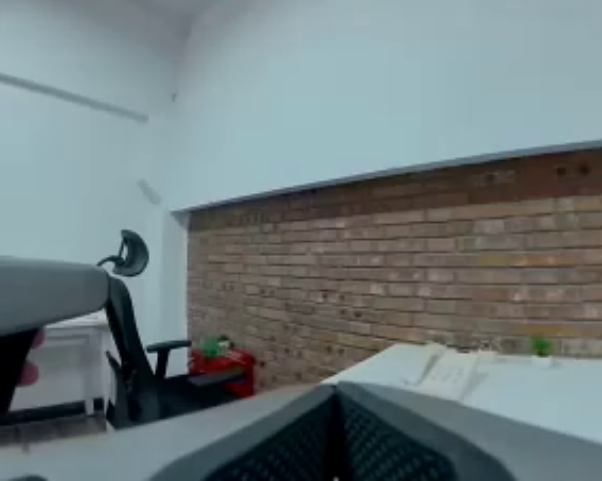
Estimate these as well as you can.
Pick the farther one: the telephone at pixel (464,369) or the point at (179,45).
the point at (179,45)

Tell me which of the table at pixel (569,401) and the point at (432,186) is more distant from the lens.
the point at (432,186)

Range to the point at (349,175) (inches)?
around 48.6 in

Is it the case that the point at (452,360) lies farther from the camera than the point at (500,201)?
nope

